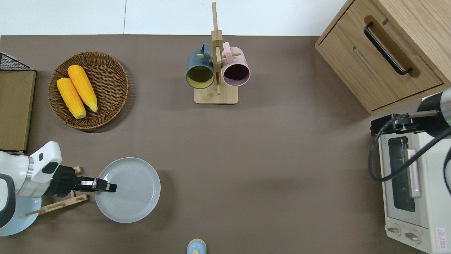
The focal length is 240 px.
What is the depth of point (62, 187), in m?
0.563
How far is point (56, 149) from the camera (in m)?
0.537
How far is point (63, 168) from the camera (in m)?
0.580
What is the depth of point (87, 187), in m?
0.612
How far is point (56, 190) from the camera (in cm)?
55.8
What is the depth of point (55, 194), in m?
0.564
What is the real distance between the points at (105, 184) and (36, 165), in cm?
16.9
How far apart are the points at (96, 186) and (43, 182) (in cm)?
11.0
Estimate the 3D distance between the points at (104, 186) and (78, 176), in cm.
7.0
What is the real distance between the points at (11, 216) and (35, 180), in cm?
8.2
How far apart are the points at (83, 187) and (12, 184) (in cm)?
15.5
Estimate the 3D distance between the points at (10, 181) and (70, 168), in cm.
13.4
